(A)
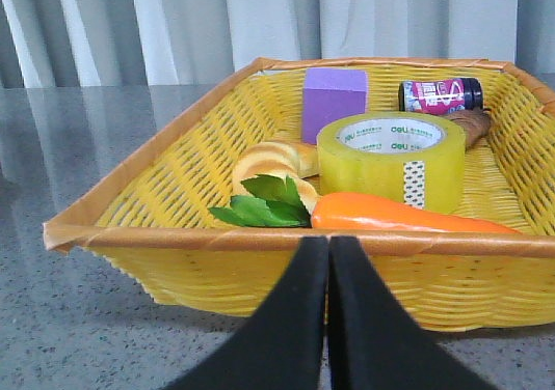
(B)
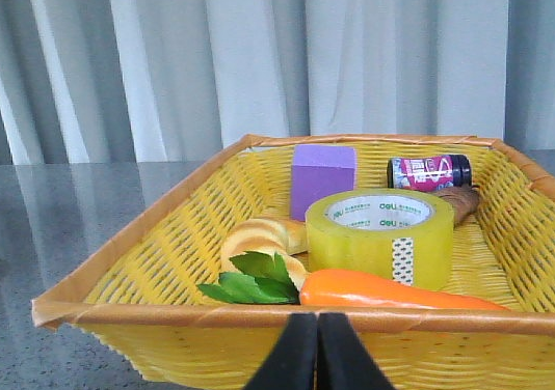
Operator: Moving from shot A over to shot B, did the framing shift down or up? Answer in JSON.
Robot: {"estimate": "up"}
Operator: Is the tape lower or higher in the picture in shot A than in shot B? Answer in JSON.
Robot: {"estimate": "higher"}
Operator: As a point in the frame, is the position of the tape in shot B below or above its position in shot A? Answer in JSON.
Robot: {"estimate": "below"}
